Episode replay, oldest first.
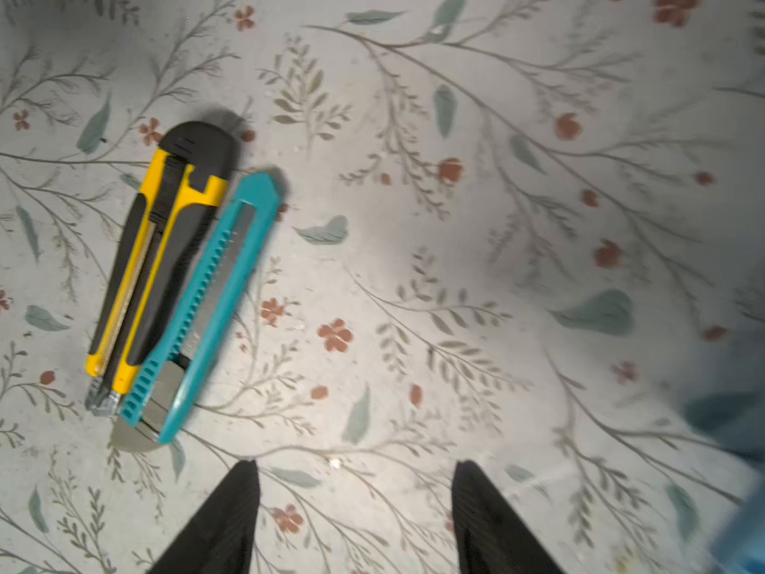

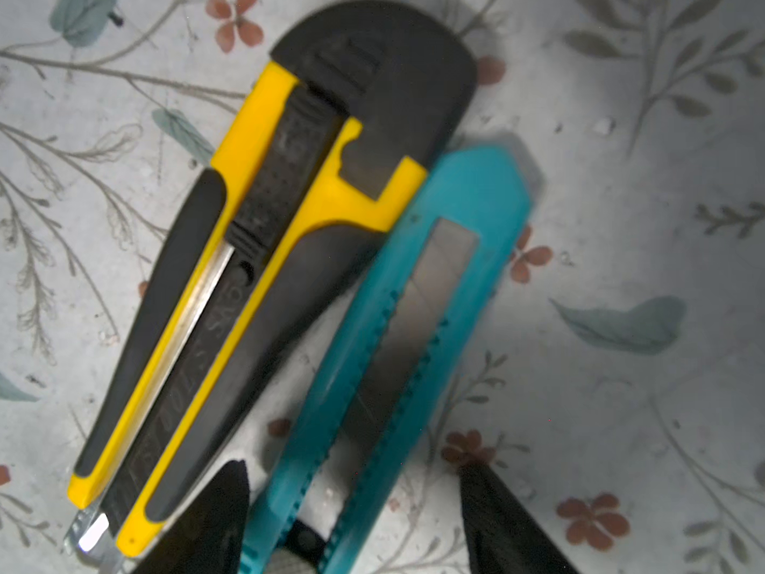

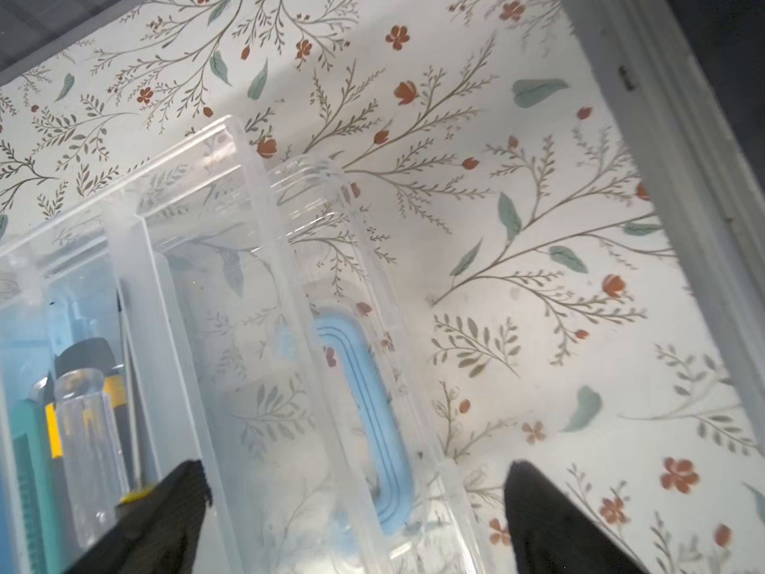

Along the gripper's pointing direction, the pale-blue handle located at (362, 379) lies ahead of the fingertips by twelve centimetres.
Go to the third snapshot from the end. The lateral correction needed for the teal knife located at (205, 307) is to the left.
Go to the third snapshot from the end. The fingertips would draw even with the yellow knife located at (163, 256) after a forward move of eleven centimetres.
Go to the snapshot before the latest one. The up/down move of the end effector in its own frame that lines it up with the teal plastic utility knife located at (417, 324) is four centimetres up.
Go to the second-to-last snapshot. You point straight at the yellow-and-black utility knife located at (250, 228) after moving two centimetres left and six centimetres up.
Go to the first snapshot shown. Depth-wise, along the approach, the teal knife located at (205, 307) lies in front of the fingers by ten centimetres.
